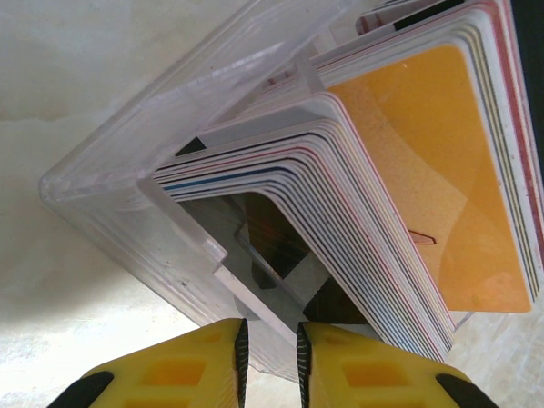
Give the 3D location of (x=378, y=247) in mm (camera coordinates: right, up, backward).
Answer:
(22, -9, -74)

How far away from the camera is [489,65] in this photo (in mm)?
64

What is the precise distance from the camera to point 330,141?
0.061 metres

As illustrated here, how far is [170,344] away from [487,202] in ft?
0.246

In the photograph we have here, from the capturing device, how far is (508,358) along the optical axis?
29.1 centimetres

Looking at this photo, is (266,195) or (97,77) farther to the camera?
(97,77)

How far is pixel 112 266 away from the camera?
10.1 cm

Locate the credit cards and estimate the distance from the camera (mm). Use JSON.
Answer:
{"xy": [377, 212], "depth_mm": 72}

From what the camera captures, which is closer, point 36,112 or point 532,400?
point 36,112

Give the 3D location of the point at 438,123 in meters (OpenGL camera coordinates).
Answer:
(0.032, 0.015, -0.068)

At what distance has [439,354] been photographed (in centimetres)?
9.9

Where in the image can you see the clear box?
[150, 166]

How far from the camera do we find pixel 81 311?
10.0cm

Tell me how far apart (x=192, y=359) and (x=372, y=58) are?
6.7 centimetres

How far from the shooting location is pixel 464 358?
9.61 inches

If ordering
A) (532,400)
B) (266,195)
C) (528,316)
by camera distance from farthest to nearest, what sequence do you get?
(532,400) → (528,316) → (266,195)

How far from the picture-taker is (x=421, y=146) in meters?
0.073

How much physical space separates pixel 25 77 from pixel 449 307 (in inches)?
5.09

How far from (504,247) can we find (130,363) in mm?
88
